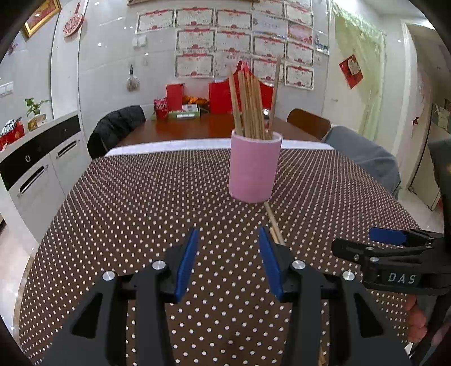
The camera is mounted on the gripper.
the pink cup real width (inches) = 3
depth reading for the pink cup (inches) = 10
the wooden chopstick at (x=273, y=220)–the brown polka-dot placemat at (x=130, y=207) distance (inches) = 9
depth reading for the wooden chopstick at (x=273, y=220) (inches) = 10
